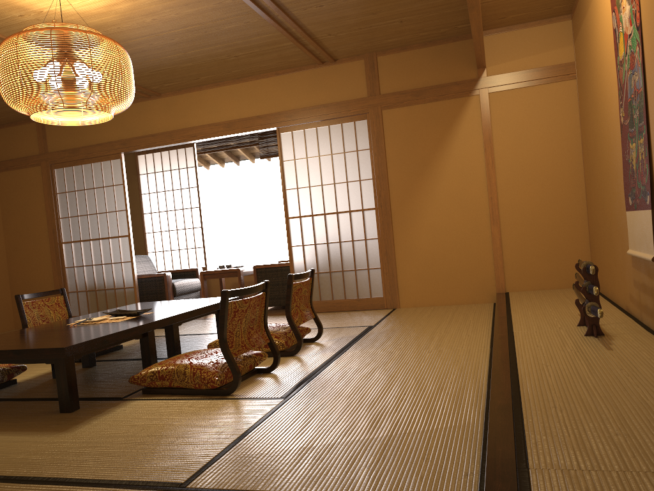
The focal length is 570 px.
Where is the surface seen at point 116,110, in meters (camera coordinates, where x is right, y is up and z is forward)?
(-1.47, 1.02, 3.94)

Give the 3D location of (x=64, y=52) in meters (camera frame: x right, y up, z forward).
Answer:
(-1.51, 1.17, 3.24)

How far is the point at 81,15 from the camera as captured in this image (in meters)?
4.02

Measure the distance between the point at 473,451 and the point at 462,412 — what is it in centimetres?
42

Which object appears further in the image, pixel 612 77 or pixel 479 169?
pixel 479 169

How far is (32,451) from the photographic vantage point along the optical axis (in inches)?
92.1

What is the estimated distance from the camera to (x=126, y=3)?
3.91 meters

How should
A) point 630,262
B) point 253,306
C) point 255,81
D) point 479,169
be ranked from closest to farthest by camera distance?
point 253,306 → point 630,262 → point 479,169 → point 255,81

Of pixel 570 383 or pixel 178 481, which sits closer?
pixel 178 481

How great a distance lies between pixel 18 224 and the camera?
6887 millimetres

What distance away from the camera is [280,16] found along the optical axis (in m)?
4.40

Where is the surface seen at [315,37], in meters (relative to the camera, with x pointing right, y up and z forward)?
(-0.10, 1.91, 4.92)

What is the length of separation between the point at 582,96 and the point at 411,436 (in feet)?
12.4

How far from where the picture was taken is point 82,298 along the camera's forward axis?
10216 mm

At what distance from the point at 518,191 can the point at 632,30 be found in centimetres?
233

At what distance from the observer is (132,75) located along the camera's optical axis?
3.68 metres

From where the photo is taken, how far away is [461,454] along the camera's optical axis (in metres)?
1.89

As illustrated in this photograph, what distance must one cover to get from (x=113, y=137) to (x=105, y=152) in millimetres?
196

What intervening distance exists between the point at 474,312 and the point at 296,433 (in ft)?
9.63

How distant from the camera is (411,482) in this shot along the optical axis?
172cm

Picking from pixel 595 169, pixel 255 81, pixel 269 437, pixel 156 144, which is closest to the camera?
pixel 269 437

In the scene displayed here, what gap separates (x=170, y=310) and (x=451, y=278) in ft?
8.87

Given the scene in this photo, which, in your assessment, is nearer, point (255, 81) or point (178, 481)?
point (178, 481)
